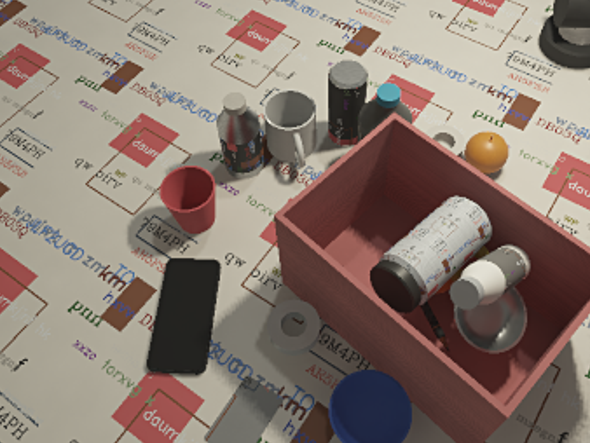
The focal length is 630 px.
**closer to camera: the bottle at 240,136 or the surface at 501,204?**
the surface at 501,204

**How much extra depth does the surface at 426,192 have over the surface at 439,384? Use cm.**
approx. 15.8 centimetres

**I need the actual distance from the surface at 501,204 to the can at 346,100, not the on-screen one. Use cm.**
approx. 26.0 centimetres

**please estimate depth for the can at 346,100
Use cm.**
approx. 84.2 centimetres

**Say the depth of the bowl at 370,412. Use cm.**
approx. 73.6 centimetres

